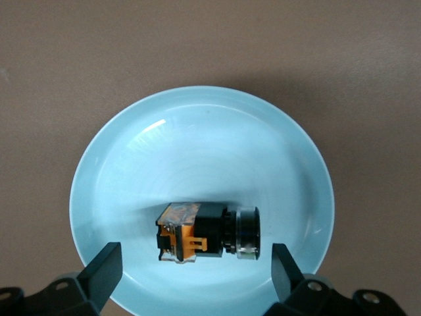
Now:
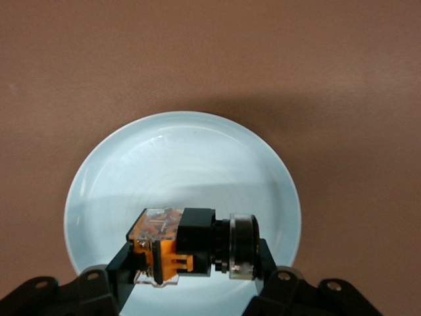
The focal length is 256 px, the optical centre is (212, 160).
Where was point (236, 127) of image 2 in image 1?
[255, 102]
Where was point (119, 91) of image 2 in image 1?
[120, 70]
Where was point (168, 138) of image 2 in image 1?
[177, 120]
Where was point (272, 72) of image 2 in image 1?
[294, 34]
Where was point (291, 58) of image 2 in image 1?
[318, 16]
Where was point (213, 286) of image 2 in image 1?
[236, 281]
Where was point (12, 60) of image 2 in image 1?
[0, 42]
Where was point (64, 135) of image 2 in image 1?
[64, 123]
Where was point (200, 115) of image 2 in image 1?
[213, 90]
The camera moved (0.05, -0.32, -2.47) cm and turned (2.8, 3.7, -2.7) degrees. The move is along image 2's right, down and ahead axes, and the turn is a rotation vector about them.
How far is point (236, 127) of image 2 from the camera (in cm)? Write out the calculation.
In image 1: (255, 102)
Lens distortion: small
Corrected for the turn = (255, 102) rotated by (-2.8, -3.7, 2.7) degrees = (240, 117)
Disparity in y = 117 - 127 = -10 px
Pixels from centre = 117 - 160 = -43 px
Depth = (focal length · move down - pixels from centre · move ahead) / disparity = (256 · (-0.32) - (-43) · (-2.47)) / (-10) = (-81.92 - 106.21) / (-10) = -188.13 / (-10) = 18.8 cm
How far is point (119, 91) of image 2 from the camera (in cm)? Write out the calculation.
In image 1: (120, 70)
Lens distortion: small
Corrected for the turn = (120, 70) rotated by (-2.8, -3.7, 2.7) degrees = (107, 77)
Disparity in y = 77 - 91 = -14 px
Pixels from centre = 77 - 160 = -83 px
Depth = (focal length · move down - pixels from centre · move ahead) / disparity = (256 · (-0.32) - (-83) · (-2.47)) / (-14) = (-81.92 - 205.01) / (-14) = -286.93 / (-14) = 20.5 cm
